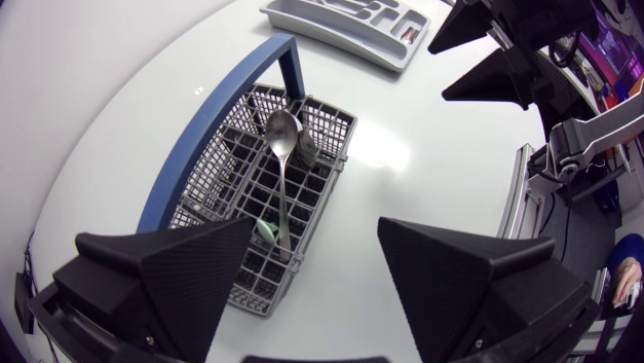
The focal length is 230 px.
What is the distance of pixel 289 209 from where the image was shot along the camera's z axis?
20.5 cm

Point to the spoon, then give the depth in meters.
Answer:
(280, 181), 0.199 meters

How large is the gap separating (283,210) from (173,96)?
397mm

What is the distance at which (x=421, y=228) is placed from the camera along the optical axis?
0.08 metres

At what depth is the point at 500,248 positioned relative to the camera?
0.05m

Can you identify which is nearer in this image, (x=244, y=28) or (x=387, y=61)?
(x=387, y=61)

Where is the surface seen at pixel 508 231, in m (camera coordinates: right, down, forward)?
(0.311, 0.091, 0.289)

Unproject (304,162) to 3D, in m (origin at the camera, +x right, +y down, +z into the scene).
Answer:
(-0.016, -0.017, 0.217)

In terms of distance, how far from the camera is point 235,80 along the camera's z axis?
13.0cm

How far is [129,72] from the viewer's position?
41.4cm

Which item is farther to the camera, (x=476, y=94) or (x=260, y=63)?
(x=476, y=94)

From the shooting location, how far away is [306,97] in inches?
9.52

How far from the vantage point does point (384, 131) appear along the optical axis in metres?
0.37

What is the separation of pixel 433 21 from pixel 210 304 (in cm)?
78.7

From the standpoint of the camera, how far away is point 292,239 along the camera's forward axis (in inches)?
7.89

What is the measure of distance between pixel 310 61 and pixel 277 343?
0.49m

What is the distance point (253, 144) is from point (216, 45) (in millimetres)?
407
